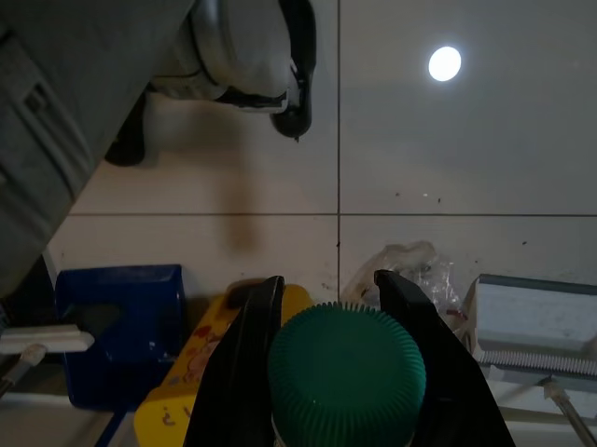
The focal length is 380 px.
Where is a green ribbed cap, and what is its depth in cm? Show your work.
Position in the image: (347, 372)
Edge pixels: (269, 375), (424, 375)
Apparent size = 424 - 269 = 155 px
Real size ≈ 2.8 cm
Depth = focal length * real size / apparent size = 380 * 2.8 / 155 = 6.9 cm
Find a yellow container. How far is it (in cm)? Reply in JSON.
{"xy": [162, 416], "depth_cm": 45.9}
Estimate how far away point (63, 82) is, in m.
0.118
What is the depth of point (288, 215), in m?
0.628
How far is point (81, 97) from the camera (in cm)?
12.4
